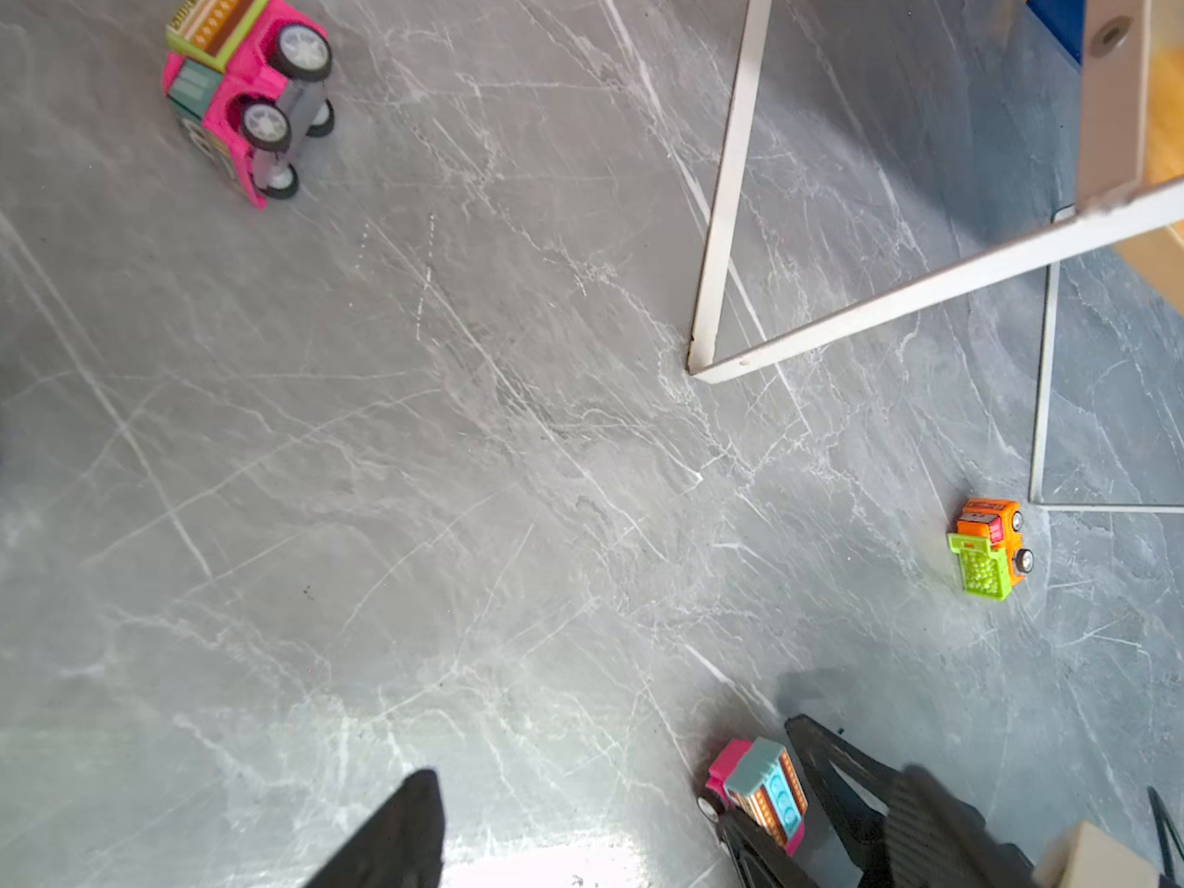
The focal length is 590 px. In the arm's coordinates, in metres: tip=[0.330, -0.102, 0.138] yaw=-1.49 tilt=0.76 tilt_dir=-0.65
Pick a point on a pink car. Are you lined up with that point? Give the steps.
Pink car: at (246, 75)
Spot straight below the gripper: (466, 652)
Gap right in the image ~ -0.065 m
Gap up in the image ~ 0.151 m
Image right, in the arm's axes = (cos(yaw), sin(yaw)) = (cos(-1.49), sin(-1.49)) = (0.081, -0.997)
Image up, in the arm's axes = (-sin(yaw), cos(yaw)) = (0.997, 0.081)
Move = gap right * image right + gap up * image up = -0.065 * (0.081, -0.997) + 0.151 * (0.997, 0.081) = (0.145, 0.077) m
Goal = tip + move = (0.330, -0.102) + (0.145, 0.077) = (0.475, -0.025) m
Length of the move = sqrt(0.145**2 + 0.077**2) = 0.164 m
Lined up (within 0.02 m)? 0.164 >= 0.02, so no
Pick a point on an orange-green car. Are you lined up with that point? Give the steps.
Orange-green car: at (987, 547)
Spot straight below the gripper: (466, 652)
Gap right in the image ~ 0.274 m
Gap up in the image ~ 0.025 m
Image right, in the arm's axes = (cos(yaw), sin(yaw)) = (cos(-1.49), sin(-1.49)) = (0.081, -0.997)
Image up, in the arm's axes = (-sin(yaw), cos(yaw)) = (0.997, 0.081)
Move = gap right * image right + gap up * image up = 0.274 * (0.081, -0.997) + 0.025 * (0.997, 0.081) = (0.047, -0.271) m
Goal = tip + move = (0.330, -0.102) + (0.047, -0.271) = (0.377, -0.373) m
Length of the move = sqrt(0.047**2 + (-0.271)**2) = 0.275 m
Lined up (within 0.02 m)? 0.275 >= 0.02, so no
